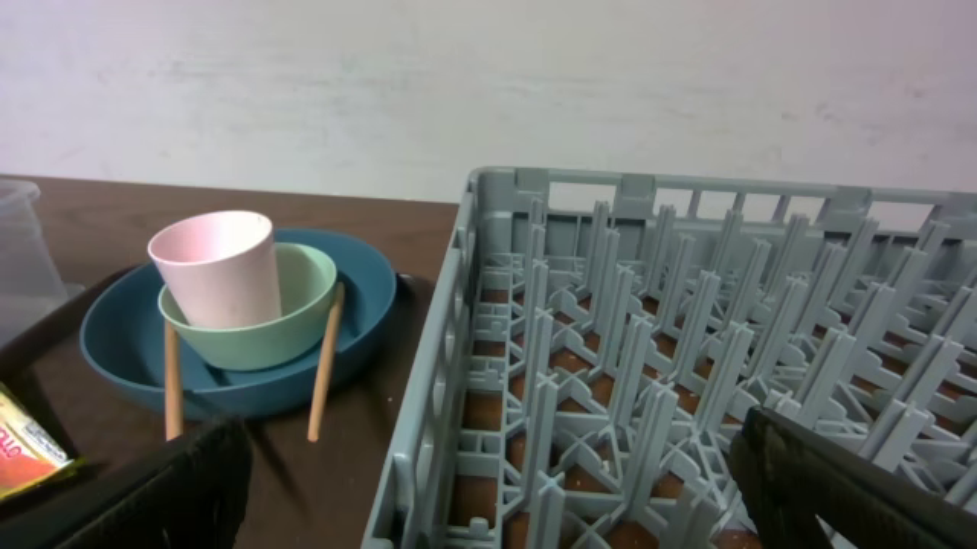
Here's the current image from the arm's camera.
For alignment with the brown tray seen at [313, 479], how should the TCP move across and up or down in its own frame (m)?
Left: 0.096 m / down: 0.150 m.
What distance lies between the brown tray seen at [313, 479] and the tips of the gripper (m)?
Around 0.221 m.
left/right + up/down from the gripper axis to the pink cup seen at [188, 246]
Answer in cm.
Left: 20.3 cm / down: 5.2 cm.
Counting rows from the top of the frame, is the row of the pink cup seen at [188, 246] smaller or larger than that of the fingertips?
Smaller.
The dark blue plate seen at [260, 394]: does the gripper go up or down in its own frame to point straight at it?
Down.
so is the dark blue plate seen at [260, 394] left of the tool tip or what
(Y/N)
Y.
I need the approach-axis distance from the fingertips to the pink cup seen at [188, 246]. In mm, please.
Around 239 mm.
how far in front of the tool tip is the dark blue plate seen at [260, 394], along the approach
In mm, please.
Around 154 mm.
